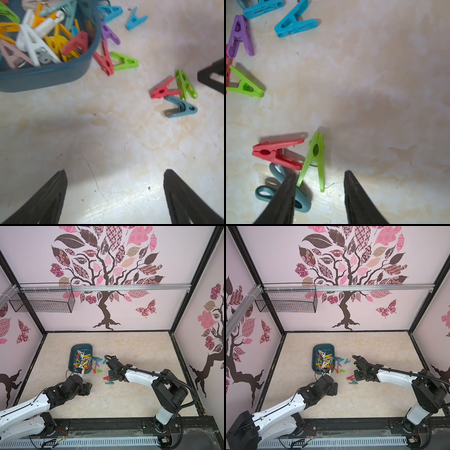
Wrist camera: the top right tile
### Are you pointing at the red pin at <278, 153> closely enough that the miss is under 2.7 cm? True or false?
False

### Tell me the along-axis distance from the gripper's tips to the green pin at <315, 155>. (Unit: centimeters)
Approximately 4 cm

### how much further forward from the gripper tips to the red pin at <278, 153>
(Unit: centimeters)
Approximately 4 cm

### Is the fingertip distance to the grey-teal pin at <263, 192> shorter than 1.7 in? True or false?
False

